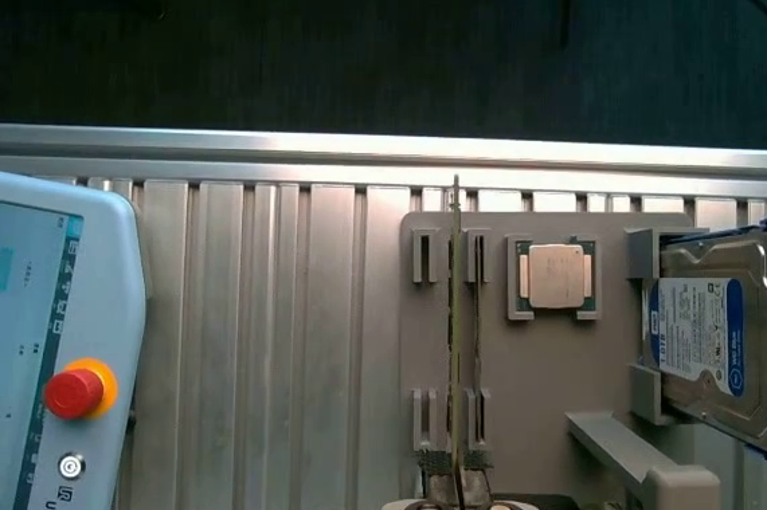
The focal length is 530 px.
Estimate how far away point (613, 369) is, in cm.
37.1
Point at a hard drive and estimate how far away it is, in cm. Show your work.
Pixel: (742, 346)
Edges: (737, 231), (742, 439)
Size in pixels = sqrt((742 - 737)^2 + (439 - 231)^2) = 208 px
Real size ≈ 10.2 cm
Depth = focal length * real size / size in pixels = 530 * 10.2 / 208 = 26.0 cm
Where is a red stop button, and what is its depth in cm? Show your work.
Pixel: (73, 391)
Edges: (74, 369), (74, 418)
Size in pixels = 418 - 369 = 49 px
Real size ≈ 2.9 cm
Depth = focal length * real size / size in pixels = 530 * 2.9 / 49 = 31.4 cm
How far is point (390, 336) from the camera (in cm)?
37.5
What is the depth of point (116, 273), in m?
0.331
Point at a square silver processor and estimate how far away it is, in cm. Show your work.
Pixel: (556, 266)
Edges: (555, 244), (555, 308)
Size in pixels = 308 - 244 = 64 px
Real size ≈ 4.3 cm
Depth = focal length * real size / size in pixels = 530 * 4.3 / 64 = 35.6 cm
